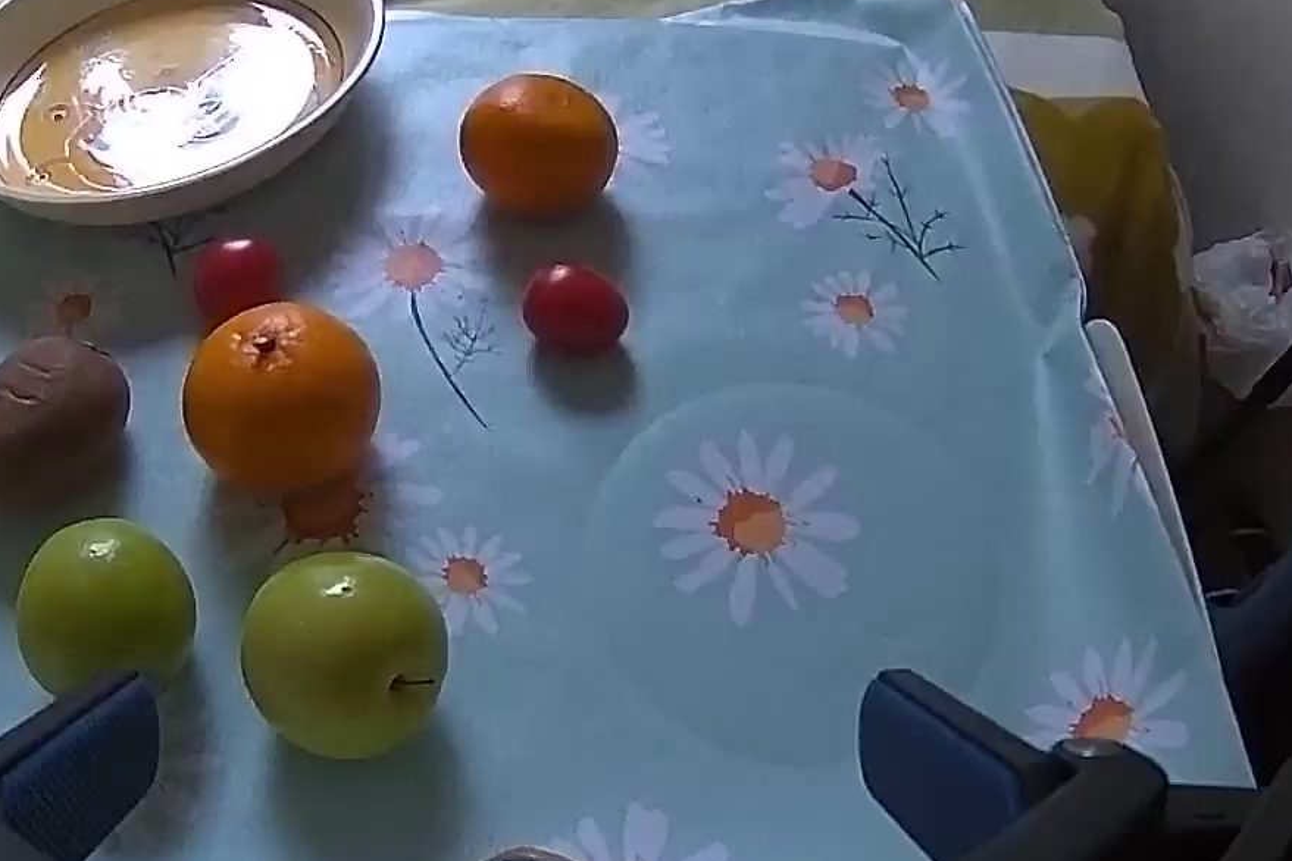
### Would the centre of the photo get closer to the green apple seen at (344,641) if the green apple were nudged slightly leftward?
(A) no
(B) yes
(A)

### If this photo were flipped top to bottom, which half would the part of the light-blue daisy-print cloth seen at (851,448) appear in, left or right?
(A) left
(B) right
(B)

